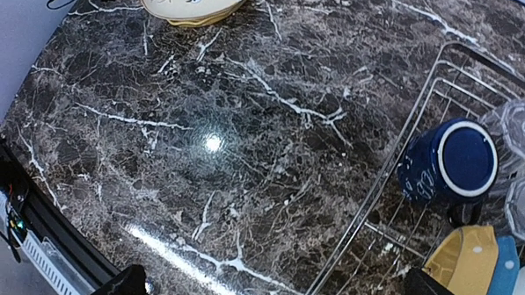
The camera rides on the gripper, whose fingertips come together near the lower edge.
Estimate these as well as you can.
Approach-axis distance from fingertips to the dish rack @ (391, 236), please. Measure in mm. Tell me briefly. -> Estimated 184 mm.
Is the dark blue cup @ (448, 164) on the gripper's right or left side? Tell me briefly. -> From what I can see, right.
Question for the scene: gripper goes 320 mm ahead in its facing direction — is the dark blue cup @ (448, 164) still beyond it? -> no
does the gripper need to shift right to line up with the dish rack -> yes
